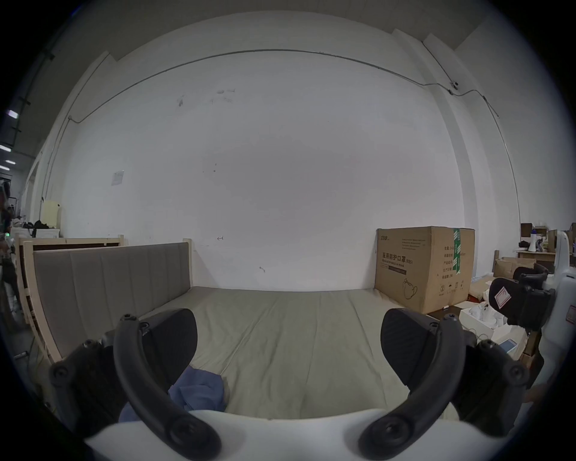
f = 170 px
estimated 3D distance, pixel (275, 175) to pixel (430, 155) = 170 cm.
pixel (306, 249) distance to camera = 128 cm.
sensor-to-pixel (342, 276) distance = 128 cm.
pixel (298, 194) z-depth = 128 cm.
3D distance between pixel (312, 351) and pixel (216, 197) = 122 cm.
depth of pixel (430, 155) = 132 cm.
